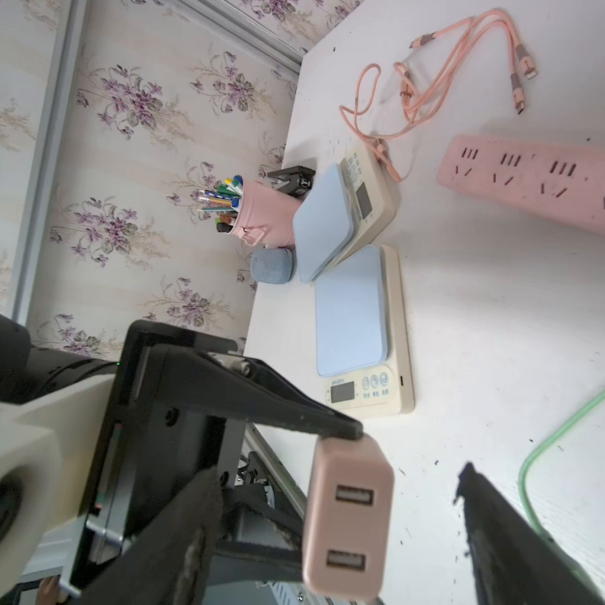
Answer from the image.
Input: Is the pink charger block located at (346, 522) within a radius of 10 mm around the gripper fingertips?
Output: No.
